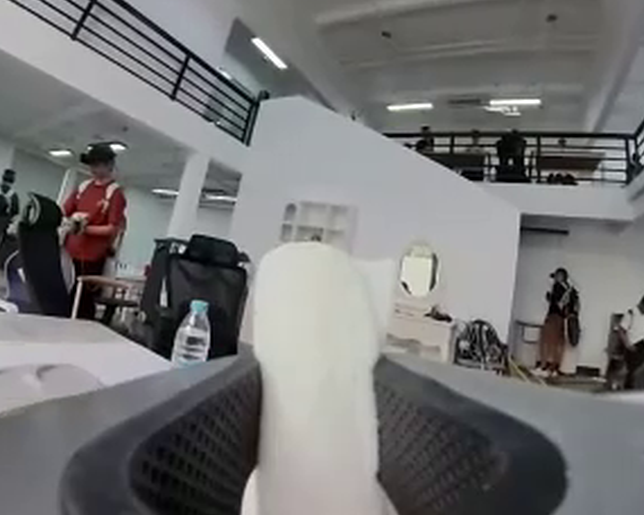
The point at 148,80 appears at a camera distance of 3.27 metres.
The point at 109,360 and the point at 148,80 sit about 3.70 metres from each other.
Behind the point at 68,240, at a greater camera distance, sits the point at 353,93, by 5.02 metres.
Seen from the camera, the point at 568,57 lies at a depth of 4.86 metres.
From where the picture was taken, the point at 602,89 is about 4.77 metres away.
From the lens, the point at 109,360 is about 0.73 metres away.
